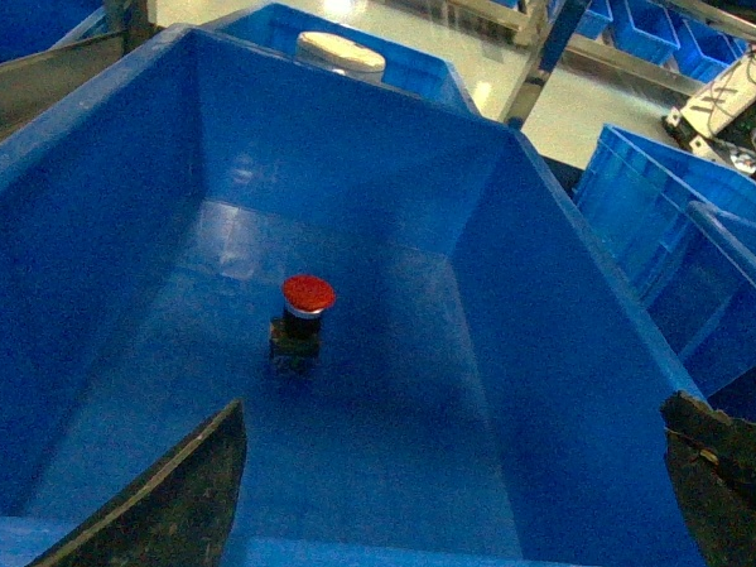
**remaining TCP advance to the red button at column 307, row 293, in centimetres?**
25.7 centimetres

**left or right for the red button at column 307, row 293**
left

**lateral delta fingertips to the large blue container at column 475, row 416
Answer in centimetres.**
right by 5.3 centimetres

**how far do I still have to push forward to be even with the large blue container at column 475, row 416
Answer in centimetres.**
26.2 centimetres

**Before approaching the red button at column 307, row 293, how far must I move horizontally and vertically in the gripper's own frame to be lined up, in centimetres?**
left by 7.9 centimetres, then down by 10.7 centimetres

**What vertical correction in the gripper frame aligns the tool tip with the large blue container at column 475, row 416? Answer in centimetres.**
down by 23.2 centimetres

